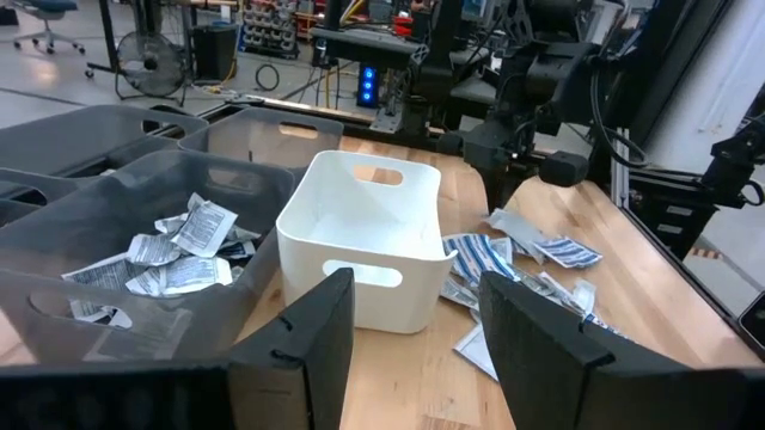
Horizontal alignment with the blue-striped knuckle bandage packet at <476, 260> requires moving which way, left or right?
It's right for the blue-striped knuckle bandage packet at <476, 260>.
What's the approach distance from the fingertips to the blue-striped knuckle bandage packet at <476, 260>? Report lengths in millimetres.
Looks like 276 millimetres.
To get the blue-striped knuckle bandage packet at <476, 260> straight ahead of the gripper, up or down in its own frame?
In the gripper's frame, the vertical direction toward the blue-striped knuckle bandage packet at <476, 260> is down.
